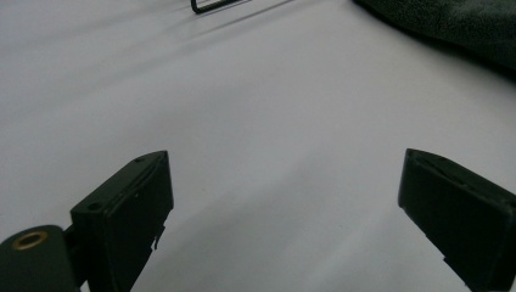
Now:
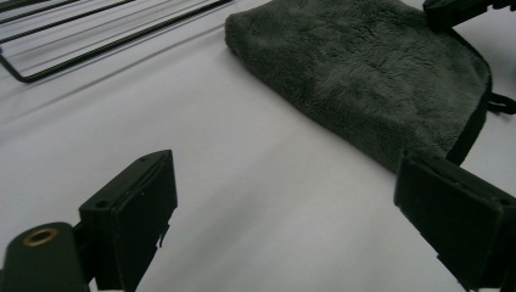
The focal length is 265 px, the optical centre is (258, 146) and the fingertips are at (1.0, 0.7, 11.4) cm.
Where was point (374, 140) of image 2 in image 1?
[513, 51]
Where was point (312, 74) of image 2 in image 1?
[446, 1]
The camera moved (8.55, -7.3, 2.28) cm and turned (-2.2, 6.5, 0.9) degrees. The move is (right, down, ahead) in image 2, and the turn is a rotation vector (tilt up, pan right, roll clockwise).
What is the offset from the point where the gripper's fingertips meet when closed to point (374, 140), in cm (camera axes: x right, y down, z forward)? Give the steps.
In image 1: (513, 51)
Lens distortion: small
With the camera's turn undone = (513, 51) rotated by (2.2, -6.5, -0.9) degrees = (462, 45)
Disparity in y = 45 - 140 = -95 px
Pixels from centre = 45 - 146 = -101 px
Depth = (focal length * move down - pixels from centre * move ahead) / disparity = (265 * (-7.3) - (-101) * 2.28) / (-95) = (-1934.5 - (-230.28)) / (-95) = -1704.22 / (-95) = 17.9 cm
Right of the camera = (x - centre x) * depth / focal length = (374 - 258) * 17.9 / 265 = 7.8 cm
Down from the camera = (y - centre y) * depth / focal length = (140 - 146) * 17.9 / 265 = -0.4 cm
Offset = (right, down, depth) - fingertips = (7.8, -0.4, 17.9) - (1.0, 0.7, 11.4) = (6.8, -1.1, 6.5) cm
Between the fingers? no
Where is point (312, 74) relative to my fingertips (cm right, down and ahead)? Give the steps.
In image 1: (446, 1)
Lens distortion: small
With the camera's turn undone = (446, 1) rotated by (2.2, -6.5, -0.9) degrees = (405, -4)
Disparity in x = 405 - 312 = 93 px
Pixels from centre = 405 - 258 = 147 px
Depth = (focal length * move right - pixels from centre * move ahead) / disparity = (265 * 8.55 - 147 * 2.28) / 93 = (2265.75 - 335.16) / 93 = 1930.59 / 93 = 20.8 cm
Right of the camera = (x - centre x) * depth / focal length = (312 - 258) * 20.8 / 265 = 4.2 cm
Down from the camera = (y - centre y) * depth / focal length = (74 - 146) * 20.8 / 265 = -5.7 cm
Offset = (right, down, depth) - fingertips = (4.2, -5.7, 20.8) - (1.0, 0.7, 11.4) = (3.2, -6.4, 9.4) cm
Between the fingers? no
